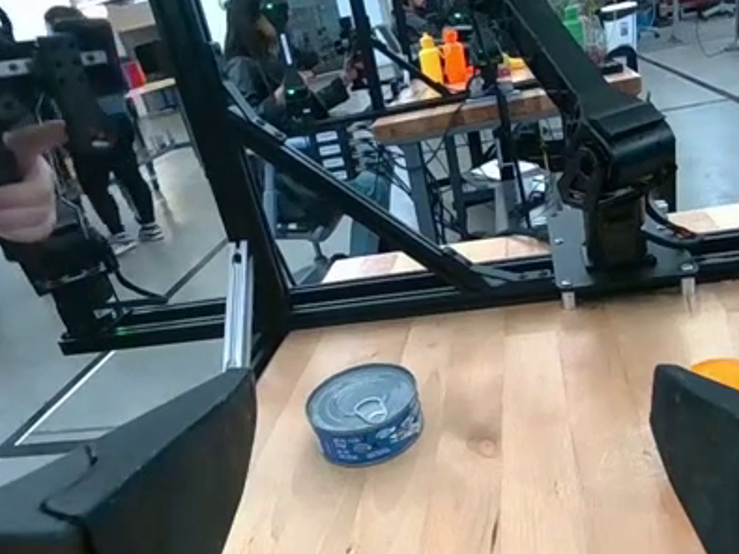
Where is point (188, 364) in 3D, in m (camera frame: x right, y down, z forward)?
(-0.753, 0.364, 2.579)

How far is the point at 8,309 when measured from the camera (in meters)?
3.895

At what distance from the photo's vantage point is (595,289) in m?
0.558

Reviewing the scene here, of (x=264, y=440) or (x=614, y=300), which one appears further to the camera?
(x=614, y=300)

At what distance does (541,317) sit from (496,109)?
4.120 feet

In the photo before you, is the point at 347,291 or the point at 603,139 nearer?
the point at 603,139

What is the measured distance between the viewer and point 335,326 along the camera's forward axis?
651 millimetres

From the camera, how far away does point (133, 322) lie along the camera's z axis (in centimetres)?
74.4

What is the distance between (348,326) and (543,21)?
0.361 meters

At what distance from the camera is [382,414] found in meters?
0.431

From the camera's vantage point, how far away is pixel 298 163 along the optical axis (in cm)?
59.0

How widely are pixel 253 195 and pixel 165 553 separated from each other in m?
0.559

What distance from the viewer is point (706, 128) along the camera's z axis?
12.421 ft

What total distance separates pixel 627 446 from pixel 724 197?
2.816 m

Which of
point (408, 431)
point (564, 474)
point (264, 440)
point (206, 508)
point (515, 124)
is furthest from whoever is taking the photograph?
point (515, 124)

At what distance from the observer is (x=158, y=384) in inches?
96.74

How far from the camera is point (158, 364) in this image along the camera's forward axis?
2.646 metres

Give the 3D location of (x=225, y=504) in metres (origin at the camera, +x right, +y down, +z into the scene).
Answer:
(-0.022, 0.035, 0.093)

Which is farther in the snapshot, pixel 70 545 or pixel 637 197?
pixel 637 197

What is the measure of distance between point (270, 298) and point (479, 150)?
9.565 ft

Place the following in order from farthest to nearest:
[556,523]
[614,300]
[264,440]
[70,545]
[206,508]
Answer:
[614,300], [264,440], [556,523], [206,508], [70,545]

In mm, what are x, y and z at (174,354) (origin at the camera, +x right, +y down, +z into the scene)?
(-841, 338, 2689)

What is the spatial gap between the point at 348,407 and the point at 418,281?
227 millimetres
